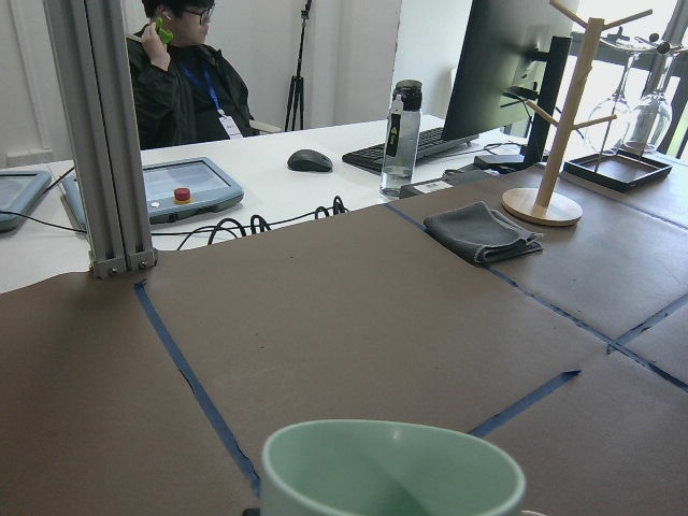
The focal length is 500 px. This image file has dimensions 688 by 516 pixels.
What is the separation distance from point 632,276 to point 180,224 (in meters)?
0.729

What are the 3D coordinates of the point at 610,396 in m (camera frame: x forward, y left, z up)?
(0.467, -0.248, -0.127)

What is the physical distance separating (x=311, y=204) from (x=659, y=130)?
762mm

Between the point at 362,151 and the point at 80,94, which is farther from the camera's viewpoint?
the point at 362,151

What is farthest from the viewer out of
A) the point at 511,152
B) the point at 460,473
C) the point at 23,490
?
the point at 511,152

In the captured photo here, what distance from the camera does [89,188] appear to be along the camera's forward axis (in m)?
0.514

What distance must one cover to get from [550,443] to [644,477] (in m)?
0.071

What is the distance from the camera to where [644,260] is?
711 mm

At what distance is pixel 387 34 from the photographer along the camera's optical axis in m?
2.246

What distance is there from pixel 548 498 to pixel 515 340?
0.616 ft

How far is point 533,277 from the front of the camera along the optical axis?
0.645 m

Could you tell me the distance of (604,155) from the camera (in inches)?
41.86

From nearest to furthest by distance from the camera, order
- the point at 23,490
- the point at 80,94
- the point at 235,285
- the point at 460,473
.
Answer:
the point at 460,473, the point at 23,490, the point at 80,94, the point at 235,285

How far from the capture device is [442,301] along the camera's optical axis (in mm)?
583

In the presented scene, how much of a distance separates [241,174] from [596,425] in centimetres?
90.1

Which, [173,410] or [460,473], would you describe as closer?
[460,473]

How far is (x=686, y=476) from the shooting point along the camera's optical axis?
0.393 meters

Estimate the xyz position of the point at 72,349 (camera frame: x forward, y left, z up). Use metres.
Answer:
(0.465, 0.253, -0.083)

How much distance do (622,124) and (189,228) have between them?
911 mm

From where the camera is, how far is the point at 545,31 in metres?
1.095

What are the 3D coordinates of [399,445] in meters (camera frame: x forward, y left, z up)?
(0.180, -0.020, -0.067)

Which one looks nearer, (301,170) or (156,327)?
(156,327)

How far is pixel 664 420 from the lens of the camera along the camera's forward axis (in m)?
0.444
